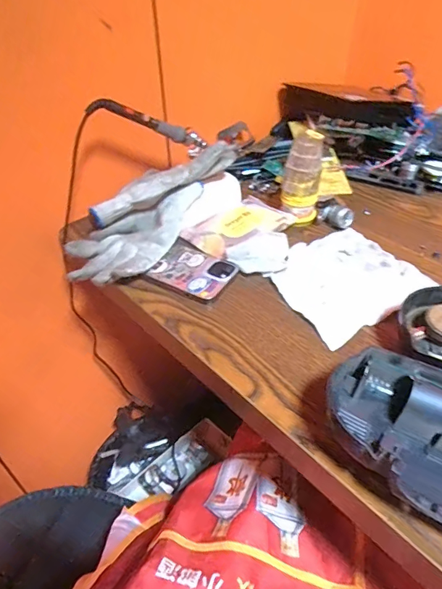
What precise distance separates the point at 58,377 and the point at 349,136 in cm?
60.1

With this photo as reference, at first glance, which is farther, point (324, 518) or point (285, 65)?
point (285, 65)

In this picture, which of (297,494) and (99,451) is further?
(99,451)

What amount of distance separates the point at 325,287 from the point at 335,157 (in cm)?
30.3

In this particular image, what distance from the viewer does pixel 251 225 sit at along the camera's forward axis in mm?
538

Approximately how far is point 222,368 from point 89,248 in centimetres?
24.5

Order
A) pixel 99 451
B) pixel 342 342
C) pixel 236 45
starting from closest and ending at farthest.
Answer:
pixel 342 342, pixel 236 45, pixel 99 451

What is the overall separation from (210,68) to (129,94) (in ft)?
0.553

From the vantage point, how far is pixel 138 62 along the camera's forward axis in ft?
1.716

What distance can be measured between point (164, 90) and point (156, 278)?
0.281 metres

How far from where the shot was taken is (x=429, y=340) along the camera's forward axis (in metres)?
0.386

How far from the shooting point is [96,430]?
2.486 ft

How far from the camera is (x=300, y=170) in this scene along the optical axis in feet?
1.759

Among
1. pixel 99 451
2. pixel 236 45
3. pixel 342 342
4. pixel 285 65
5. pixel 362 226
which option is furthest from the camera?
pixel 99 451

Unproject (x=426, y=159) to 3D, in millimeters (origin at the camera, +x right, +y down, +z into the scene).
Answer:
(326, -214, 661)

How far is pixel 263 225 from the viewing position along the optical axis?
0.542 m

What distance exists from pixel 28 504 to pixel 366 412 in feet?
1.356

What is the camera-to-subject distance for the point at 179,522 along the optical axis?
0.488m

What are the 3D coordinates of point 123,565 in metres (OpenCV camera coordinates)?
(-0.114, 0.318, 0.489)

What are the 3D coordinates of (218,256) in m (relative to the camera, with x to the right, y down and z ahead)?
(-0.003, -0.047, 0.511)

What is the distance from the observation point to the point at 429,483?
1.056 feet

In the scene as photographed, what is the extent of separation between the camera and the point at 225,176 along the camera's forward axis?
0.558 meters

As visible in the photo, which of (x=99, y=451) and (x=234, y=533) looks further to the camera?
(x=99, y=451)
